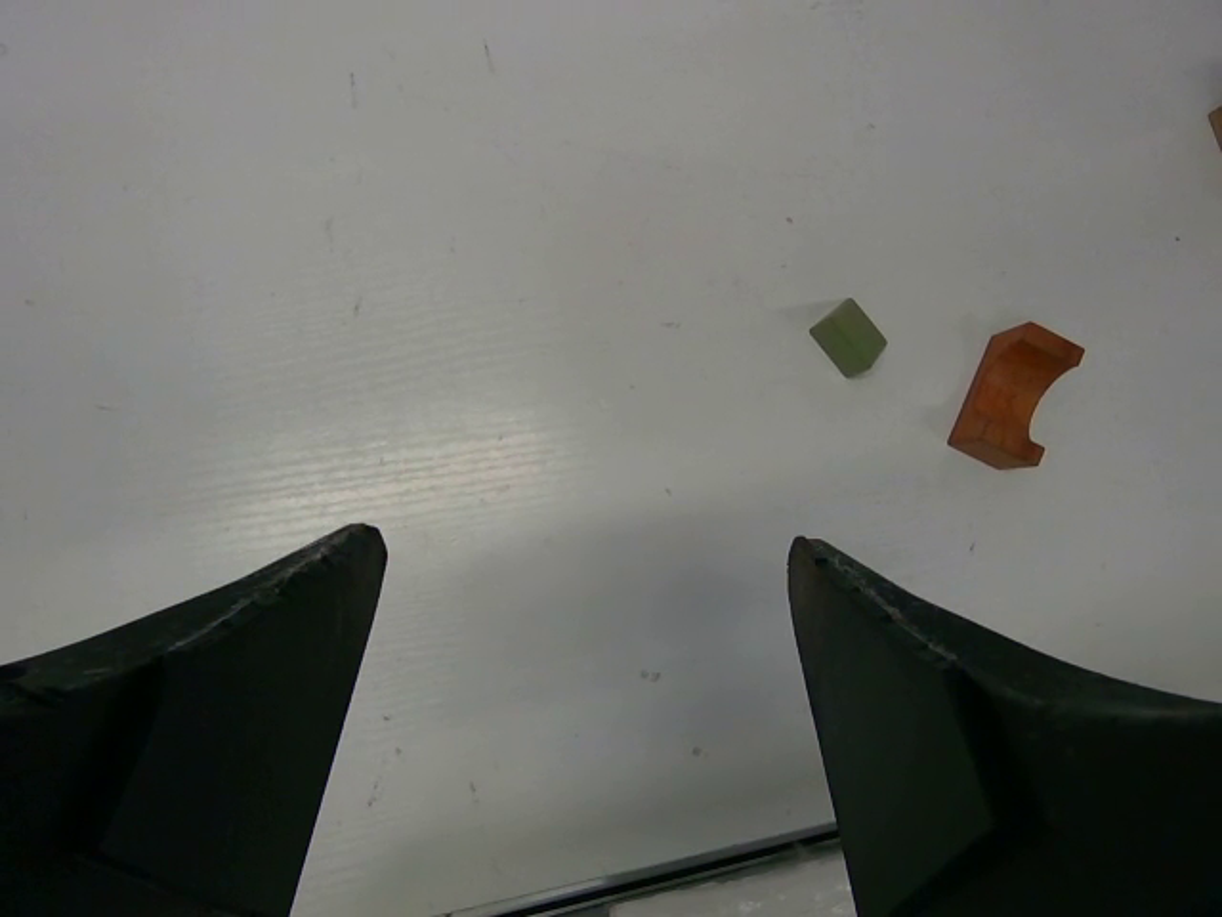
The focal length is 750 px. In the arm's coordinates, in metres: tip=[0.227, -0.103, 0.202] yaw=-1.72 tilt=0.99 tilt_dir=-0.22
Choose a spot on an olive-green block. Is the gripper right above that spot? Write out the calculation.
Olive-green block: at (850, 339)
Spot straight below the gripper: (553, 546)
Gap right in the image ≈ 0.137 m
Gap up in the image ≈ 0.096 m
Image right, in the arm's axes = (cos(yaw), sin(yaw)) = (cos(-1.72), sin(-1.72)) = (-0.149, -0.989)
Image up, in the arm's axes = (-sin(yaw), cos(yaw)) = (0.989, -0.149)
Move = gap right · image right + gap up · image up = 0.137 · (-0.149, -0.989) + 0.096 · (0.989, -0.149) = (0.075, -0.150) m
Goal = tip + move = (0.227, -0.103) + (0.075, -0.150) = (0.302, -0.253) m
Distance to move = √(0.075² + (-0.150)²) = 0.168 m
Lined up (within 0.02 m)? 0.168 ≥ 0.02, so no
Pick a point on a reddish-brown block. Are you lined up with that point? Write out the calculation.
Reddish-brown block: at (1024, 358)
Spot straight below the gripper: (553, 546)
Gap right in the image ≈ 0.214 m
Gap up in the image ≈ 0.087 m
Image right, in the arm's axes = (cos(yaw), sin(yaw)) = (cos(-1.72), sin(-1.72)) = (-0.149, -0.989)
Image up, in the arm's axes = (-sin(yaw), cos(yaw)) = (0.989, -0.149)
Move = gap right · image right + gap up · image up = 0.214 · (-0.149, -0.989) + 0.087 · (0.989, -0.149) = (0.054, -0.225) m
Goal = tip + move = (0.227, -0.103) + (0.054, -0.225) = (0.281, -0.328) m
Distance to move = √(0.054² + (-0.225)²) = 0.231 m
Lined up (within 0.02 m)? 0.231 ≥ 0.02, so no
